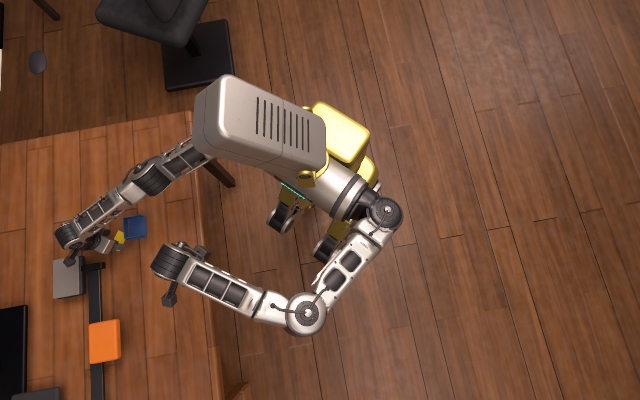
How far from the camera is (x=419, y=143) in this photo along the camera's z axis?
2044 mm

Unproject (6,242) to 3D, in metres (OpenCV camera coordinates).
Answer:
(-1.100, 0.149, 1.225)

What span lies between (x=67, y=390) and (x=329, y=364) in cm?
111.6

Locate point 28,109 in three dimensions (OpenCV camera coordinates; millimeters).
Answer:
(-1827, -567, 2189)

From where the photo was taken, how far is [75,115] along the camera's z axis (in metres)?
2.168

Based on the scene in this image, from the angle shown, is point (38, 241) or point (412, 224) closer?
point (38, 241)

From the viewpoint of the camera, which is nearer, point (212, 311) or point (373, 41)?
point (212, 311)

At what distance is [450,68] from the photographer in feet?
7.042

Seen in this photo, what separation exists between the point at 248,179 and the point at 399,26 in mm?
1365

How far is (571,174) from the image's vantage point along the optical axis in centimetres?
196.9

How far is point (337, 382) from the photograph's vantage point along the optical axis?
177.1 cm

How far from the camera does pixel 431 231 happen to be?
1926mm

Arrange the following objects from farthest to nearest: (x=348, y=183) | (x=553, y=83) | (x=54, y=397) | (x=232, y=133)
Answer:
1. (x=553, y=83)
2. (x=54, y=397)
3. (x=348, y=183)
4. (x=232, y=133)

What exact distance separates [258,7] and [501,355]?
2501 millimetres

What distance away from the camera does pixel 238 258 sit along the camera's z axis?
1.931 metres

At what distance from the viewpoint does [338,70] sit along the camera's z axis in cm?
217.2

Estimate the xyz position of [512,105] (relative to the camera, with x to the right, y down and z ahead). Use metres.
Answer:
(1.144, -0.562, 2.077)

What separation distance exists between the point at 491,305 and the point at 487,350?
224mm

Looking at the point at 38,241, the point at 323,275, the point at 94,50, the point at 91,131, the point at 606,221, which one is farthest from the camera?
the point at 94,50

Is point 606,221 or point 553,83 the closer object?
point 606,221

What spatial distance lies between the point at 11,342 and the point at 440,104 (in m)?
2.227

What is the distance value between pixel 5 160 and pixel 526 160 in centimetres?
245.2

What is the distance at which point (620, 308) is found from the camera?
1801 millimetres
